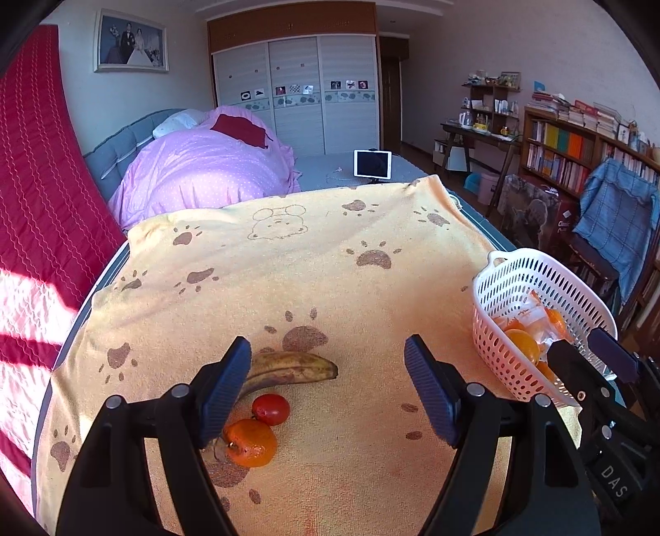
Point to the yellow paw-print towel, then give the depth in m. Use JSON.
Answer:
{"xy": [289, 264], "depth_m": 0.329}

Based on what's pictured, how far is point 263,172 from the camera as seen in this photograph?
1.125 meters

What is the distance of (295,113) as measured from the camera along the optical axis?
3089 mm

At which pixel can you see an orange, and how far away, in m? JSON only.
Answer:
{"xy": [251, 442], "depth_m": 0.140}

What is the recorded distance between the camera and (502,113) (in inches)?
68.73

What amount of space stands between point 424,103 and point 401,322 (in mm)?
4678

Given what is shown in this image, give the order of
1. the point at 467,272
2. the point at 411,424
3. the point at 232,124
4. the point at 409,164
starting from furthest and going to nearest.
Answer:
the point at 409,164 > the point at 232,124 > the point at 467,272 > the point at 411,424

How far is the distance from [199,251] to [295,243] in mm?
162

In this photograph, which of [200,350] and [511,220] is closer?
[200,350]

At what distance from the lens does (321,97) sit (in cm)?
297.1

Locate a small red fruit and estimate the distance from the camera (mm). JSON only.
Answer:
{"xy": [271, 409], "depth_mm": 170}

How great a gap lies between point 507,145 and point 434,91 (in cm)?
227.4

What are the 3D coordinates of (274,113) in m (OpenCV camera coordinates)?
(-0.750, -2.264, 3.054)

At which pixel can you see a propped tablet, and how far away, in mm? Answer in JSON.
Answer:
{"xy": [372, 164], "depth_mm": 1394}

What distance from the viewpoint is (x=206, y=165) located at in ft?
3.003

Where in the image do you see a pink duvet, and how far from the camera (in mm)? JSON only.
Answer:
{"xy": [198, 169], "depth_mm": 896}

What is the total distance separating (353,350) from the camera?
9.24 inches

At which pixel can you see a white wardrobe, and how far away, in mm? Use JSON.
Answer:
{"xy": [295, 91], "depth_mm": 2888}

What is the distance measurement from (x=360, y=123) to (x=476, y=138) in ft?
5.931

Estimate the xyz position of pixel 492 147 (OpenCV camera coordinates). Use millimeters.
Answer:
(1899, -1432, 2211)

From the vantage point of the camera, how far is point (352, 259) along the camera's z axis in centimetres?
32.9

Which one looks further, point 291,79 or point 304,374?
point 291,79

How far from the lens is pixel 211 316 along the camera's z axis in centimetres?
26.6
